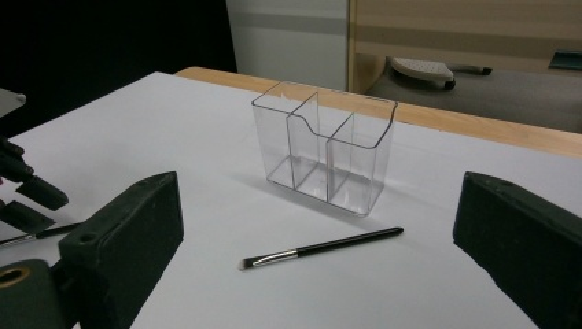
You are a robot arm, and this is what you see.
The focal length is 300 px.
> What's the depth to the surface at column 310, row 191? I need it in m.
0.321 m.
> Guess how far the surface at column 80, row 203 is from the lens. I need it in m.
0.351 m.
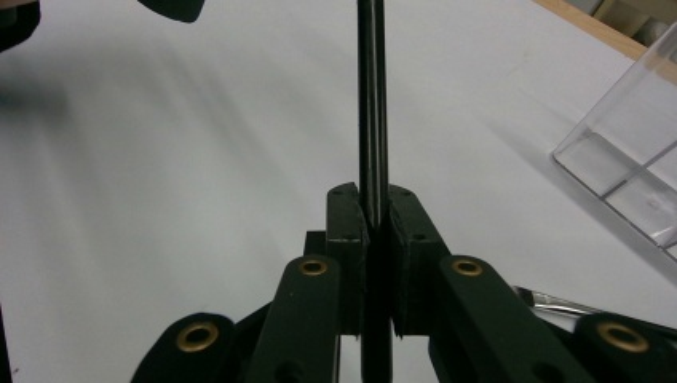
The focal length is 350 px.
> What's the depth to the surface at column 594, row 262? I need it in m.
0.198 m.
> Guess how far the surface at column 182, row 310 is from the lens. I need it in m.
0.159 m.
